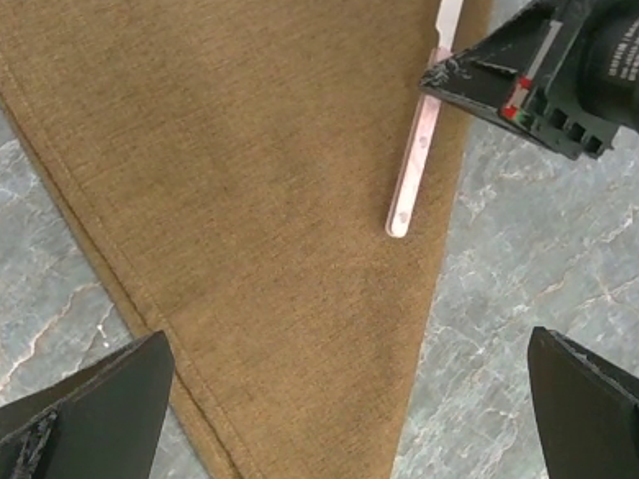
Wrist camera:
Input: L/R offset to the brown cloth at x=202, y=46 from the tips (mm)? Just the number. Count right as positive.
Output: -81
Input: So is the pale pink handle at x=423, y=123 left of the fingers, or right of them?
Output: right
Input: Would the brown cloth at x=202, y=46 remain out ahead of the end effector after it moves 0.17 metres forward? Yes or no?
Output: Yes
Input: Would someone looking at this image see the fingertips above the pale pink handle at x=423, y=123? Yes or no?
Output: No
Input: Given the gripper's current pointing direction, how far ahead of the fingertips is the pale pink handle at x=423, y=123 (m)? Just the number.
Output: 0.236
